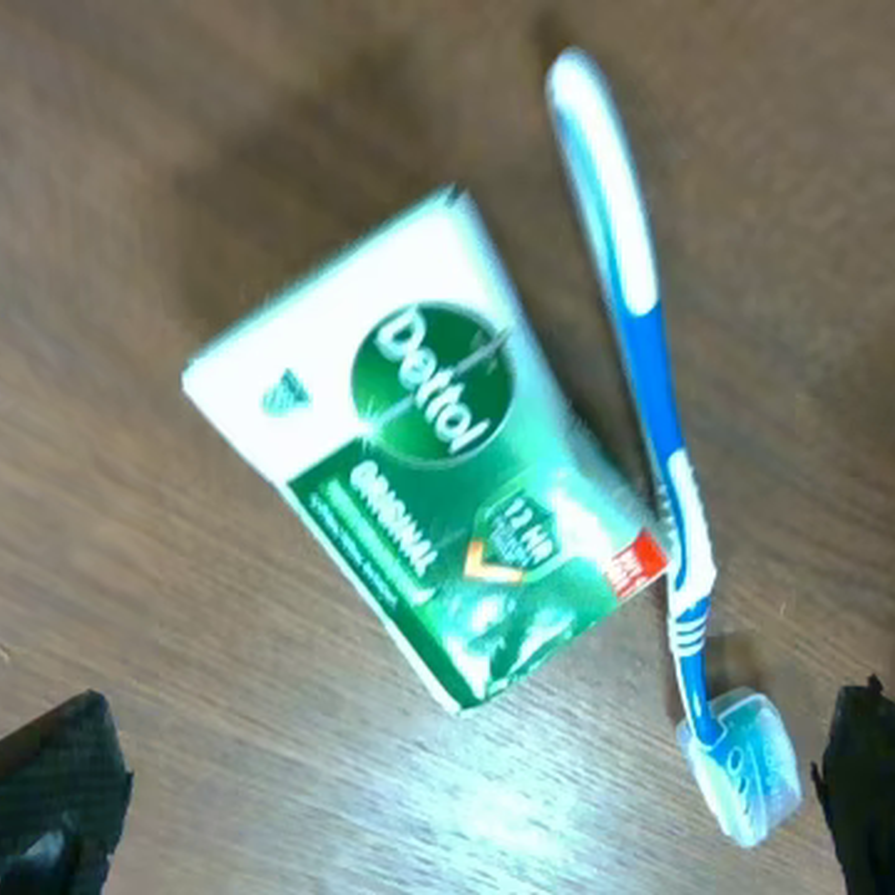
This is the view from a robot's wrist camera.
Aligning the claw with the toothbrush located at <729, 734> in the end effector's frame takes 0.06m to the right and 0.08m down.
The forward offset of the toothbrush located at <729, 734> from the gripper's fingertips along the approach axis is 0.08m.
